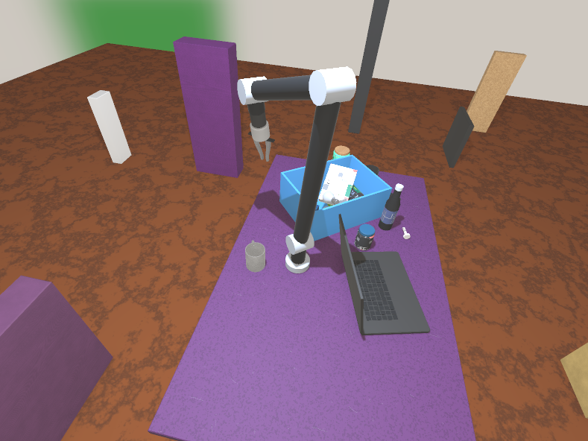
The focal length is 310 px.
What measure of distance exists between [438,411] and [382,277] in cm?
45.6

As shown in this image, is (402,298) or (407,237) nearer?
(402,298)

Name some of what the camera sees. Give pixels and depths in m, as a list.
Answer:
- mug (256, 261): 1.136 m
- bulb (330, 197): 1.283 m
- laptop (381, 292): 1.130 m

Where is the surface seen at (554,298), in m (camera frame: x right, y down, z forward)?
(1.822, 0.542, 2.132)

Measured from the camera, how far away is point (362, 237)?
124.2 cm

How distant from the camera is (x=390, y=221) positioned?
1.353 m

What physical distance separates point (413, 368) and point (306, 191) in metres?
0.642

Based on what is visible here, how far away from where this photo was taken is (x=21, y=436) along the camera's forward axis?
1174mm

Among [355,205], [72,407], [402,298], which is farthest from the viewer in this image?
[72,407]

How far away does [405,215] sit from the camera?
4.845 feet

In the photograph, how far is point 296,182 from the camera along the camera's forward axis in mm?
1455

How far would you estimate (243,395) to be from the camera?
0.862 metres

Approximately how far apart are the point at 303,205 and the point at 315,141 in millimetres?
234

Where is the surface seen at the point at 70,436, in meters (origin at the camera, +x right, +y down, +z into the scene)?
(-1.023, 0.990, 1.396)

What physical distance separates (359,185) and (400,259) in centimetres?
45.1

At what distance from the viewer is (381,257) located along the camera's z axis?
1257mm

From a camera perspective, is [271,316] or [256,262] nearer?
[271,316]

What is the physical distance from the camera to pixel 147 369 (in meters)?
1.625
